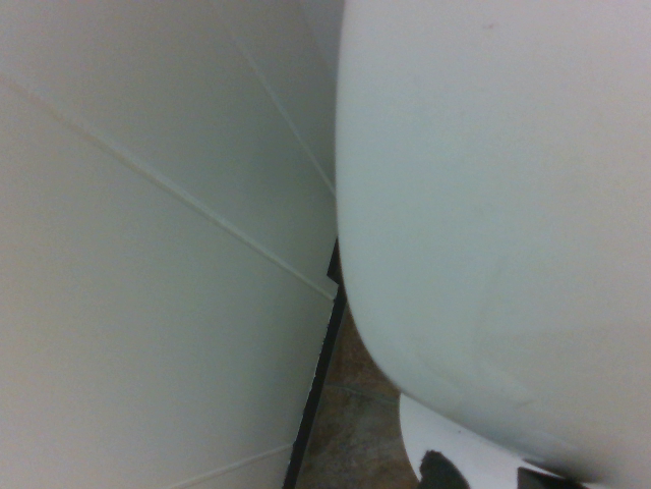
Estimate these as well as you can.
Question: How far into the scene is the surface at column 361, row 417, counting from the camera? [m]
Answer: 0.871m.

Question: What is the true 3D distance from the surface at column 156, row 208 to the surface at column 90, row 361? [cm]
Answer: 9.7cm.

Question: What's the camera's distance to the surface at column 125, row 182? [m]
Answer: 0.349m.

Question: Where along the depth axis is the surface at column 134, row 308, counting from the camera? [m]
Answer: 0.381m.

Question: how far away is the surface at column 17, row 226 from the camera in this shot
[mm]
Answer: 285mm.

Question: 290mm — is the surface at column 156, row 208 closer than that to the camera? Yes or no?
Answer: No.

